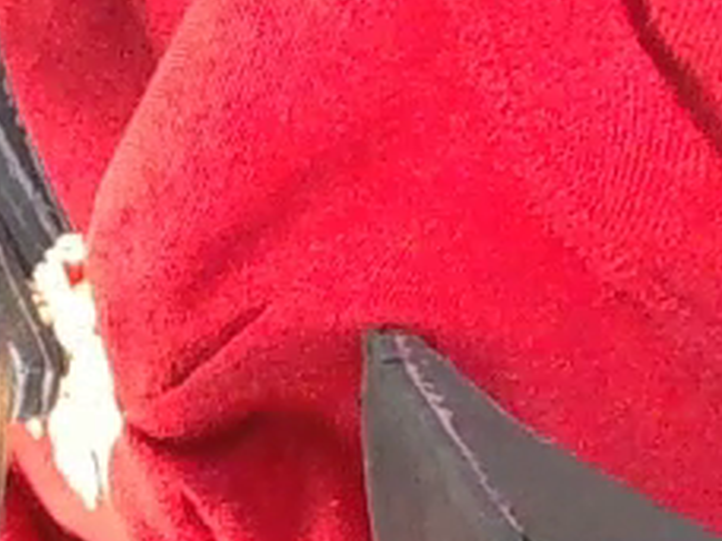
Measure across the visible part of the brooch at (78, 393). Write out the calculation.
Real size ≈ 3.9 cm
Edge pixels: (51, 245), (99, 503)
Size in the image = √((99 − 51)² + (503 − 245)²) = 262 px
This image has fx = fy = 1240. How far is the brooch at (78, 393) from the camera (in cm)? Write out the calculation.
Depth = focal length × real size ÷ size in the image = 1240 × 3.9 ÷ 262 = 18.5 cm
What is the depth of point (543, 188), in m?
0.175
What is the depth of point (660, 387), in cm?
17.1
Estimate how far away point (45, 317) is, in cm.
17.7
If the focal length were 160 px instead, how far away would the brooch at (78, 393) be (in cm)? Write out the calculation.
Depth = focal length × real size ÷ size in the image = 160 × 3.9 ÷ 262 = 2.4 cm
